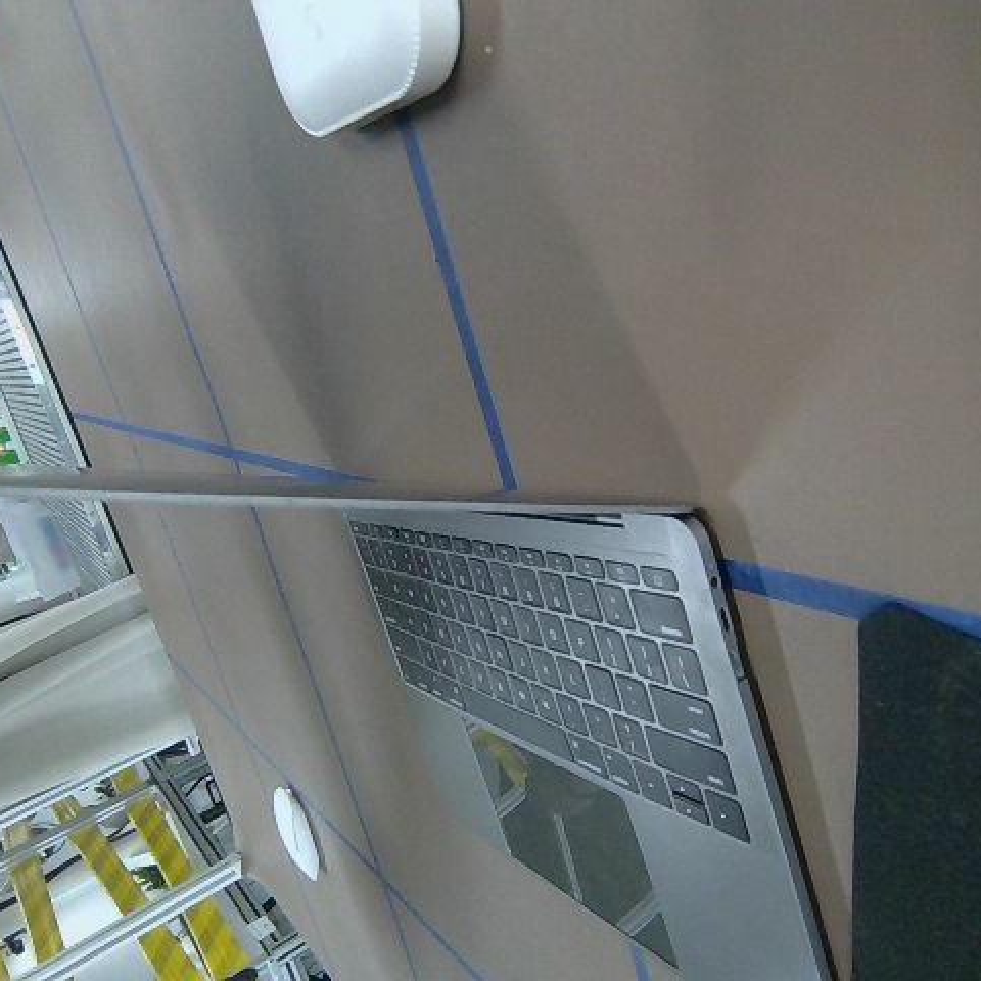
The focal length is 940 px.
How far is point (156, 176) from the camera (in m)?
0.623
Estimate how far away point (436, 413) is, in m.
0.415
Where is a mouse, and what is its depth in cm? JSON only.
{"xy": [289, 812], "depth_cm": 101.3}
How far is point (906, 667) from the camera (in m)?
0.245
